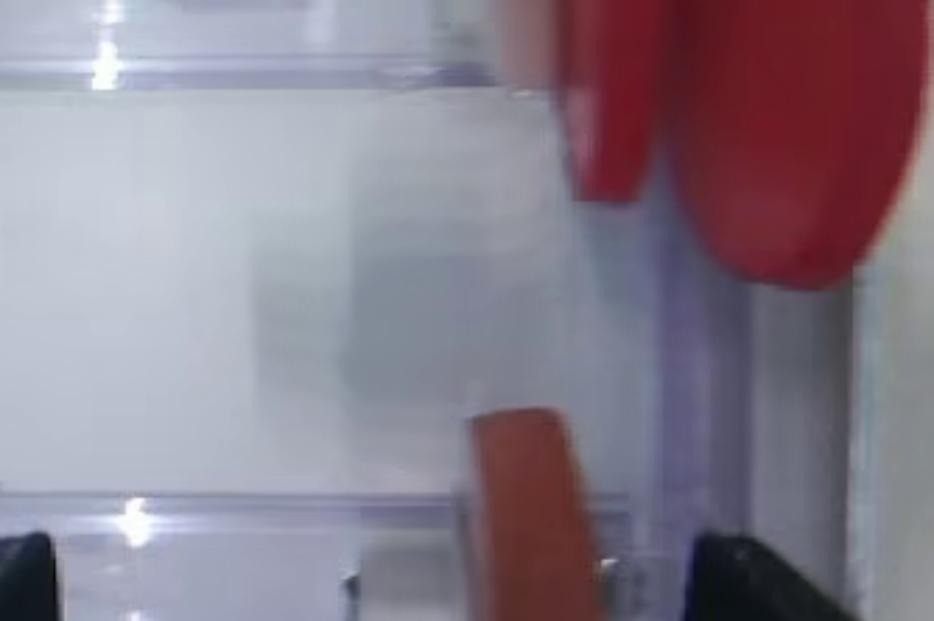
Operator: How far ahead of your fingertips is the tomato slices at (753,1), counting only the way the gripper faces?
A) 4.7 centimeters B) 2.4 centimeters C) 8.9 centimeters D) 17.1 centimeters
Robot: C
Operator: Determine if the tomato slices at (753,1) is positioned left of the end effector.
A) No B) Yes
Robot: A
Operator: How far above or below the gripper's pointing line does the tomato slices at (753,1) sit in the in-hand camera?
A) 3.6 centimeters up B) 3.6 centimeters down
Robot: A
